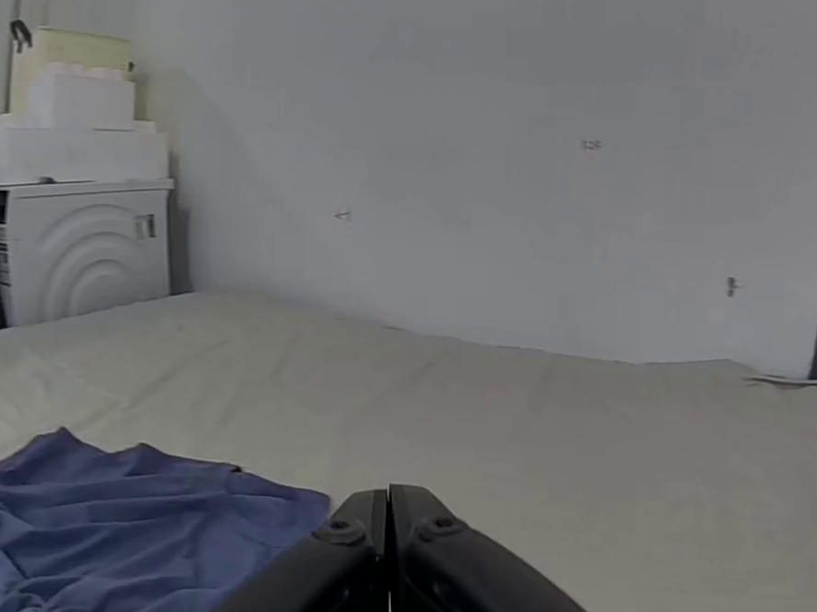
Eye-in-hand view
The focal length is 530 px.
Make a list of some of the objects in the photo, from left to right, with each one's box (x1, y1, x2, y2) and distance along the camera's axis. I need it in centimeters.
white washing machine: [1, 180, 173, 326], 125.2 cm
white foam box: [25, 64, 135, 130], 121.1 cm

